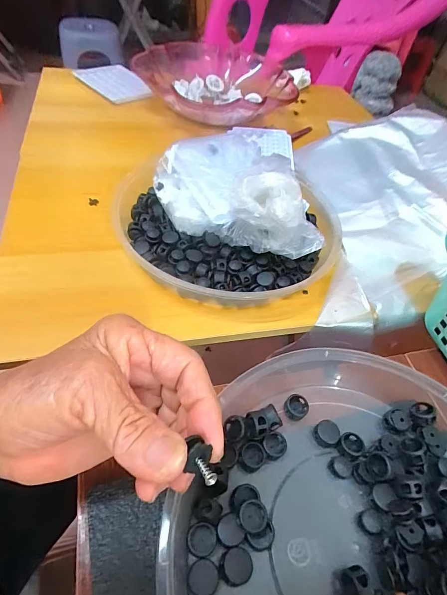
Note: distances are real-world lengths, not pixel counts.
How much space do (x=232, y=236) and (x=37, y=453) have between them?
0.237 metres

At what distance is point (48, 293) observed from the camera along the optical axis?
0.314 m

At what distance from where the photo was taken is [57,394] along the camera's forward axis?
145mm

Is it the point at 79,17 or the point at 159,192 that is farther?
the point at 79,17

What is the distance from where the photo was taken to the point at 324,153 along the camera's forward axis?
1.528 ft

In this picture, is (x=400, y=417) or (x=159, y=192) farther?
(x=159, y=192)

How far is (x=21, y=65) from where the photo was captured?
1695mm

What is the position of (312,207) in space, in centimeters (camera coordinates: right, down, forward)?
(10.7, -10.9, 41.3)

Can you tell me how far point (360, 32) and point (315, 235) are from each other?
0.865m

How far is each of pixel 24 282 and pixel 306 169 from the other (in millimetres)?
371

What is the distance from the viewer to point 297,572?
0.661 ft

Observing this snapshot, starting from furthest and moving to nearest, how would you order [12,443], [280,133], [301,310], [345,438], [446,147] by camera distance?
[280,133]
[446,147]
[301,310]
[345,438]
[12,443]

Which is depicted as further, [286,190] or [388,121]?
[388,121]

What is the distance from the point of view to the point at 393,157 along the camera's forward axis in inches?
18.02

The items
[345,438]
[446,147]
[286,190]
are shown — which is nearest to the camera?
[345,438]

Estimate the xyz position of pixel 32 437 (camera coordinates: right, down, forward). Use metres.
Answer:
(-0.081, 0.060, 0.146)

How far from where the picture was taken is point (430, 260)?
1.240ft

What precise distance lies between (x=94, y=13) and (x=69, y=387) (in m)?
1.953

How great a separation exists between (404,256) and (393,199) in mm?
85

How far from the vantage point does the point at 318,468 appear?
242mm

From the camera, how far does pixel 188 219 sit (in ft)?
1.115

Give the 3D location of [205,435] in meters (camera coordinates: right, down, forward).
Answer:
(-0.008, 0.060, 0.148)

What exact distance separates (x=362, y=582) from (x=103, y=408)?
0.175 metres
